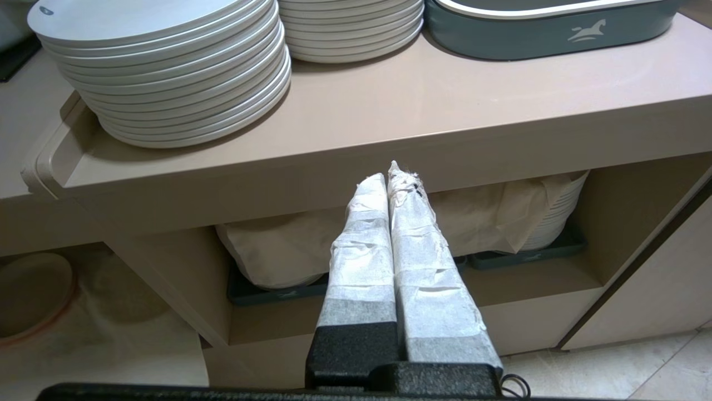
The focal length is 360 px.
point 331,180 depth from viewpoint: 0.405 m
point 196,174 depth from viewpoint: 0.371 m
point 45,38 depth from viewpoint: 0.306 m
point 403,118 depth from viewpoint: 0.395 m
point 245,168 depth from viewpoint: 0.374 m
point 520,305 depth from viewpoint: 0.773 m
